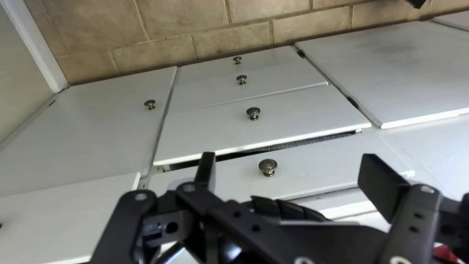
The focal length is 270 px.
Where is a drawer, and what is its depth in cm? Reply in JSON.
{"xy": [308, 113], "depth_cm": 55.0}
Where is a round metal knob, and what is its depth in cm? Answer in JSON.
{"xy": [268, 164], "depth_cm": 42.6}
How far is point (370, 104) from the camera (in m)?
0.556
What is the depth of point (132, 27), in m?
0.969
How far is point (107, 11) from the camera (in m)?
0.934
